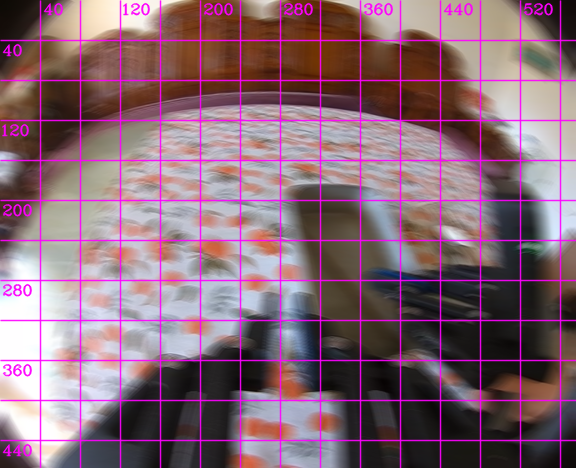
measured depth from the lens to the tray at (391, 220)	24.5 cm
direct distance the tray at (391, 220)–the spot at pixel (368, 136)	36.7 cm
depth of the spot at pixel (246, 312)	22.3 cm
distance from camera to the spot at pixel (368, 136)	49.9 cm
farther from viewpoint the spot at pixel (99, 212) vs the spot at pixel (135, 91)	the spot at pixel (135, 91)
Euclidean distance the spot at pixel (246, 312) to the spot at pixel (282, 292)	4.5 cm
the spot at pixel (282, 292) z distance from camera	23.9 cm
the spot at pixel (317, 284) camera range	24.7 cm
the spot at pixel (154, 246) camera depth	26.0 cm
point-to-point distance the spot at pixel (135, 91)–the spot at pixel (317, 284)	152.2 cm
